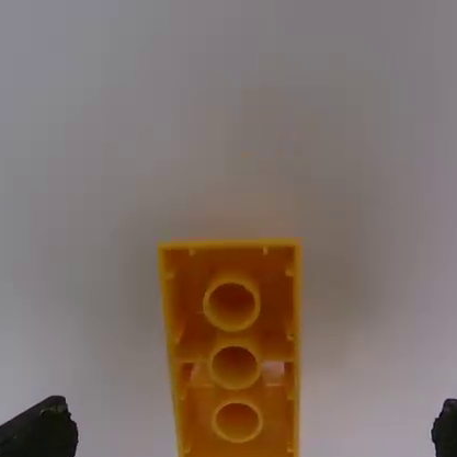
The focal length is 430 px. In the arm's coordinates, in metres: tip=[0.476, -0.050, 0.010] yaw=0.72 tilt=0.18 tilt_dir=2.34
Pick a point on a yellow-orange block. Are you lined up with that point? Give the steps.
Yellow-orange block: at (230, 290)
Where the gripper would land: (252, 398)
Offset right in the picture ~ -0.005 m
Offset up in the picture ~ 0.027 m
Picture right, in the arm's axes = (cos(yaw), sin(yaw)) = (cos(0.72), sin(0.72)) = (0.752, 0.659)
Picture up, in the arm's axes = (-sin(yaw), cos(yaw)) = (-0.659, 0.752)
Move = offset right * picture right + offset up * picture up = -0.005 * (0.752, 0.659) + 0.027 * (-0.659, 0.752) = (-0.022, 0.017) m
Target = tip + move = (0.476, -0.050) + (-0.022, 0.017) = (0.454, -0.033) m
Length of the move = sqrt((-0.022)**2 + 0.017**2) = 0.028 m
Lined up (within 0.02 m)? 0.028 >= 0.02, so no
